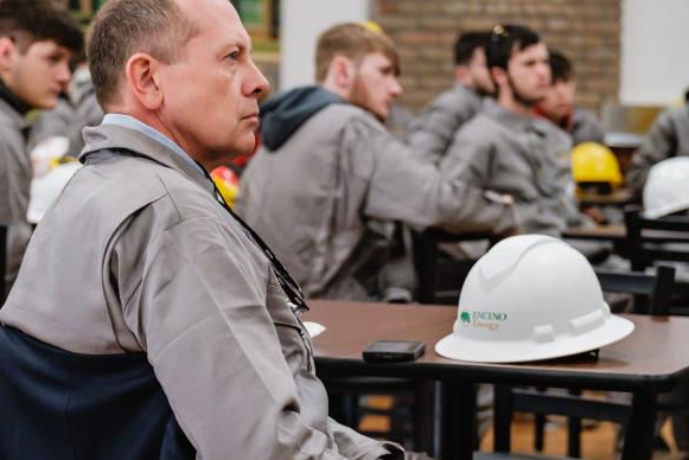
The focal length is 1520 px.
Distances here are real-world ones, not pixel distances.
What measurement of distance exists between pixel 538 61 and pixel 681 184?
0.68 metres

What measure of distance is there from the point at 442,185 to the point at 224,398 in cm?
293

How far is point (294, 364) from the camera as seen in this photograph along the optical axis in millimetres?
1916

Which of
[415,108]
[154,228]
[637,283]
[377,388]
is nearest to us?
[154,228]

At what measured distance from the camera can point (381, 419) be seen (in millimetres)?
6528

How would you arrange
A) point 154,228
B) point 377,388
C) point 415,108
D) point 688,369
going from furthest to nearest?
point 415,108, point 377,388, point 688,369, point 154,228

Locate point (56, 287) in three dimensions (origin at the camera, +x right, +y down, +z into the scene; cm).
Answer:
(-35, 7, 184)

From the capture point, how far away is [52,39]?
13.8 ft

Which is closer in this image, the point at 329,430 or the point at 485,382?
the point at 329,430

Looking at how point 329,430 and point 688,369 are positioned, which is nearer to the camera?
point 329,430

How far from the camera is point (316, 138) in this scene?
4710mm

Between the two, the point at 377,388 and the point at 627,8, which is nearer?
the point at 377,388

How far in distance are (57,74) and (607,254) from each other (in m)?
2.24

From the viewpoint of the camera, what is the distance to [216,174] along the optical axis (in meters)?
5.91

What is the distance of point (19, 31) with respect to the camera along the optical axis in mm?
4184

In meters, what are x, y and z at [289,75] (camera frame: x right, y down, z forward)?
(-0.34, -0.96, 9.43)

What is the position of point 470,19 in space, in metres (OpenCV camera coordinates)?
(0.79, -1.32, 9.66)

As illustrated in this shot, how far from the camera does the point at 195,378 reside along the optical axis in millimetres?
1687

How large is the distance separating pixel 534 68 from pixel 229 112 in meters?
3.67

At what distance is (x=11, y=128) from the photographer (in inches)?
163

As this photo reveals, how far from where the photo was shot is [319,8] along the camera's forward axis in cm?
946

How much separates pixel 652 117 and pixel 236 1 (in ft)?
9.33

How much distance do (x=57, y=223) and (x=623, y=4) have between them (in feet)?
28.8
